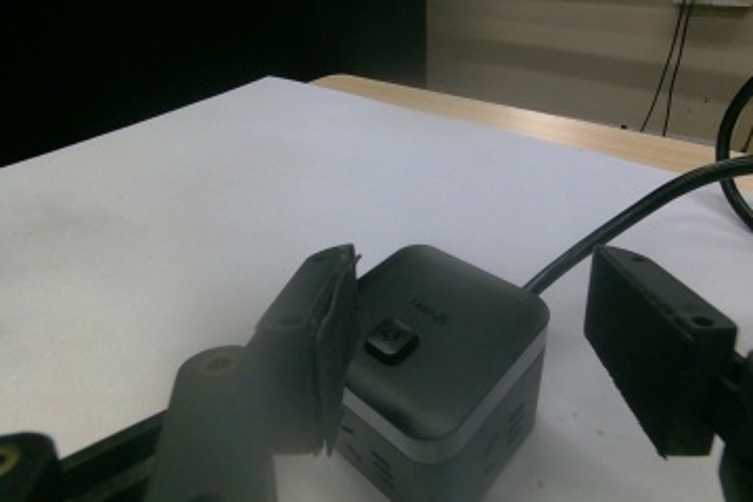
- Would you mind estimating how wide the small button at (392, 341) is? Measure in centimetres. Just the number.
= 1.2
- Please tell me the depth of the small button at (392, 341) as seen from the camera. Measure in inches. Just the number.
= 4.9
